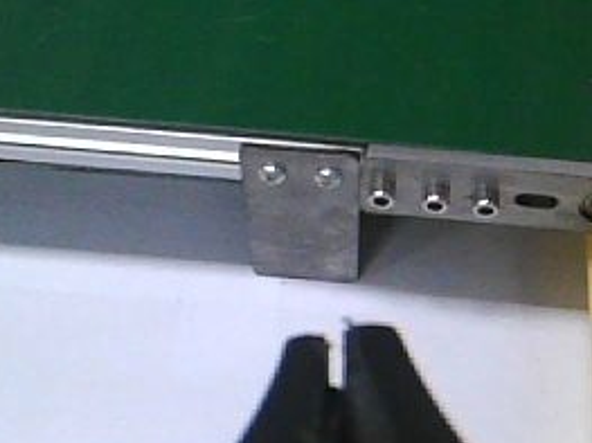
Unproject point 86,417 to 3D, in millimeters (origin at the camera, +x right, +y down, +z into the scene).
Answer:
(-61, 57, 337)

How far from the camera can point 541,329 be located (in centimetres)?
34.7

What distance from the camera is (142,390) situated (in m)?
0.341

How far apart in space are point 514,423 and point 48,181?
17.3 centimetres

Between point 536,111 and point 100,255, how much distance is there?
0.492ft

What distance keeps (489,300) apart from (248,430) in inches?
10.53

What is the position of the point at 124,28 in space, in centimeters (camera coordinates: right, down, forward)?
(-5.0, -5.6, 32.1)

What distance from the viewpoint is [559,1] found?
0.324m

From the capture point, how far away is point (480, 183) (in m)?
0.297

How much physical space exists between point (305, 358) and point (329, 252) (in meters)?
0.234

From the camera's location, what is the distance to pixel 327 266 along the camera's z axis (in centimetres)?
34.9

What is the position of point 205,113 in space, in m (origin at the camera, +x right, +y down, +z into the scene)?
(-0.025, -0.030, 0.304)

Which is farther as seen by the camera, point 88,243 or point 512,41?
point 88,243

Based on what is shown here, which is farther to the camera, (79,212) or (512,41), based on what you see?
(79,212)

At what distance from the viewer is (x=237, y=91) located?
0.308 metres

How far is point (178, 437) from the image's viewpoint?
333mm

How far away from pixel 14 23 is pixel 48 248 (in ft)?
0.262

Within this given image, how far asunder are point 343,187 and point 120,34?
7.9cm

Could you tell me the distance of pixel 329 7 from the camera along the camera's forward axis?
0.324 meters

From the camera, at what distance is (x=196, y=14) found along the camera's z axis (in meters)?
0.324
